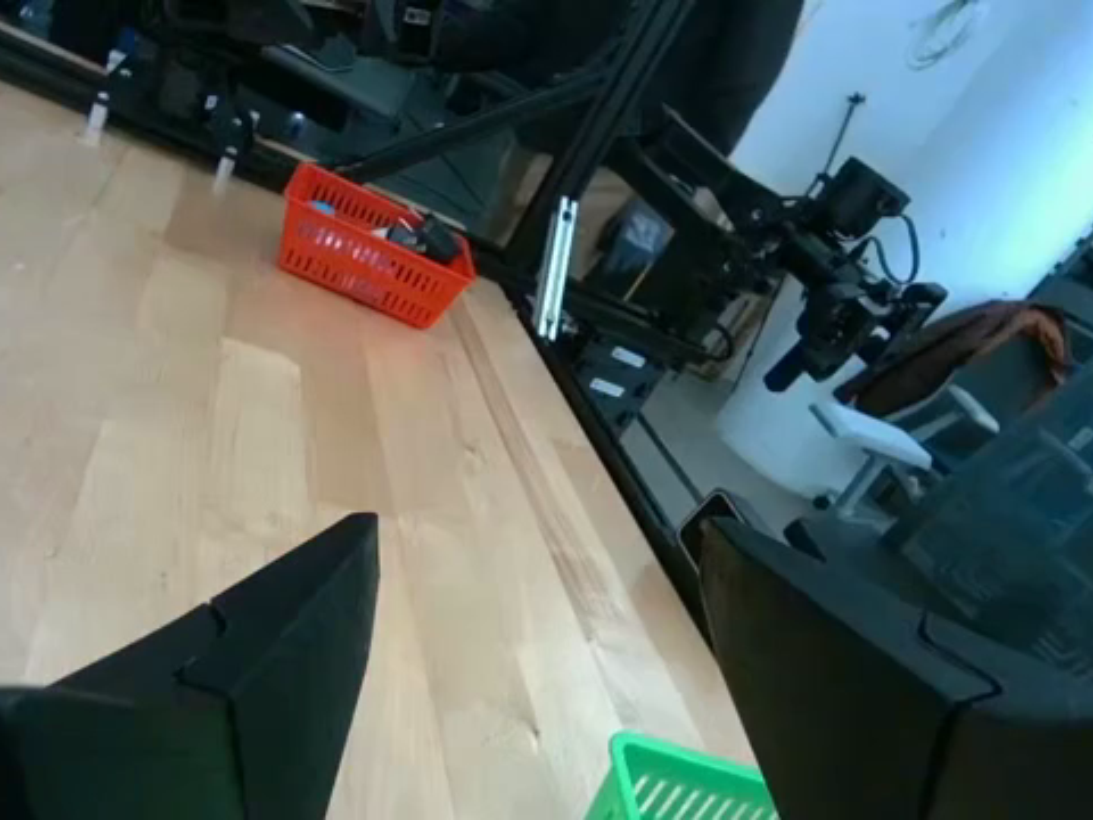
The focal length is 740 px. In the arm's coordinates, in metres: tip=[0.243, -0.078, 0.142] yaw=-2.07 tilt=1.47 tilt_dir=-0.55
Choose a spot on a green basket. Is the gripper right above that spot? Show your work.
Green basket: pixel (672, 784)
Where the gripper would land: below the image
Error right in the image ≈ 0.120 m
Error up in the image ≈ 0.076 m
Image right, in the arm's axes = (cos(yaw), sin(yaw)) = (cos(-2.07), sin(-2.07)) = (-0.479, -0.878)
Image up, in the arm's axes = (-sin(yaw), cos(yaw)) = (0.878, -0.479)
Move = error right * image right + error up * image up = 0.120 * (-0.479, -0.878) + 0.076 * (0.878, -0.479) = (0.009, -0.142) m
New position = tip + move = (0.243, -0.078) + (0.009, -0.142) = (0.252, -0.220) m
Length of the move = sqrt(0.009^2 + (-0.142)^2) = 0.142 m
Lined up (within 0.02 m)? 0.142 >= 0.02, so no
